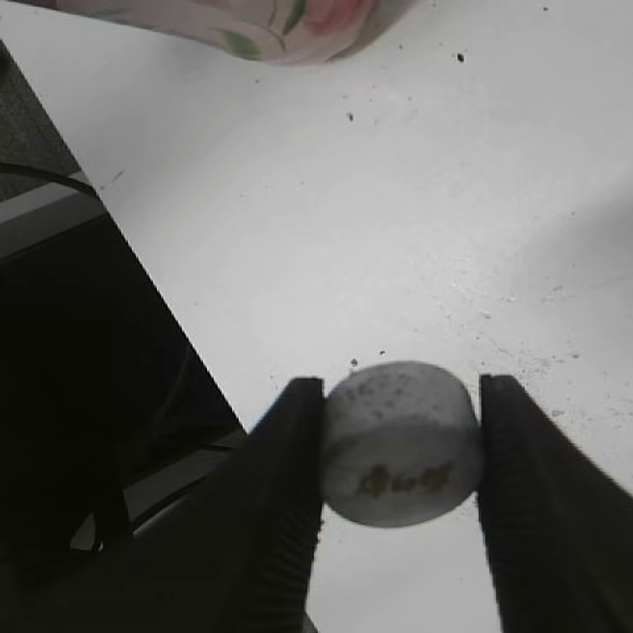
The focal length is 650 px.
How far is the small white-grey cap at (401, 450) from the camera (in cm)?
11.4
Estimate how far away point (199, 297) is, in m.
0.276
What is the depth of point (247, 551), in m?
0.068
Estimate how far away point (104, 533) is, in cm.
45.4
